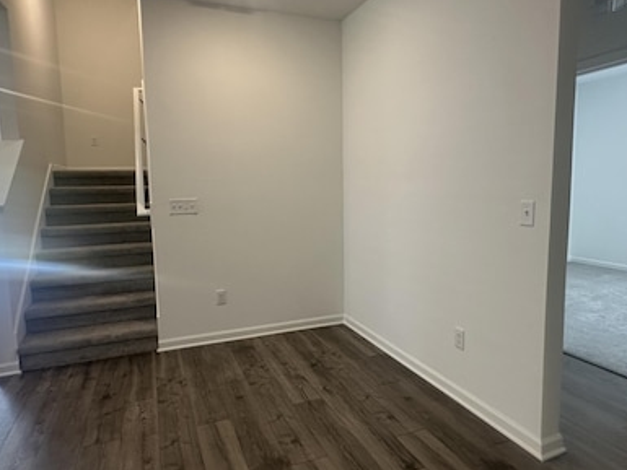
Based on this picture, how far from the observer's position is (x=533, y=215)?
198 centimetres

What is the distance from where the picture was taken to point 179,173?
10.8 ft

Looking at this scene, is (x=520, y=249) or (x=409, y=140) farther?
(x=409, y=140)

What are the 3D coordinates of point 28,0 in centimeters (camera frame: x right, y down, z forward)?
(-254, -210, 374)

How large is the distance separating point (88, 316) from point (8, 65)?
2041 mm

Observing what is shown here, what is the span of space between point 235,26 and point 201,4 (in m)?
0.29

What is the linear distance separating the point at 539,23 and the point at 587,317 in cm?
313

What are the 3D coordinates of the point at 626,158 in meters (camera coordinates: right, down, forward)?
(4.46, -1.10, 6.01)

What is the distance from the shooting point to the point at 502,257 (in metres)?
2.19

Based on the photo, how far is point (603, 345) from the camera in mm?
3300

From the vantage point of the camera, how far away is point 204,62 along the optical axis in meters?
3.26

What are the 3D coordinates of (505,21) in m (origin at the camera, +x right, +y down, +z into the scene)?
(0.95, -1.05, 2.06)

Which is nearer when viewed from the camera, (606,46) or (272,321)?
(606,46)

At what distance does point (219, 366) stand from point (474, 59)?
2.61 metres

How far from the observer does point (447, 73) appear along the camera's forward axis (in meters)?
2.48

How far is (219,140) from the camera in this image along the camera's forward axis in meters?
3.38

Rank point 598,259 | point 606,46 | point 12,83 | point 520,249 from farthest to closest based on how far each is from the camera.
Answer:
point 598,259 → point 12,83 → point 606,46 → point 520,249

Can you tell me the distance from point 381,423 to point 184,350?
176 centimetres

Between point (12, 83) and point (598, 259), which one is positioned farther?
point (598, 259)

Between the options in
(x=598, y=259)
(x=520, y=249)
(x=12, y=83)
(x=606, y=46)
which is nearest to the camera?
(x=520, y=249)

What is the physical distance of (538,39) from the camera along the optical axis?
1.90 m

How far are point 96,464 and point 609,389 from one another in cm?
296

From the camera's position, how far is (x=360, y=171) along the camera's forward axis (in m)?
3.55
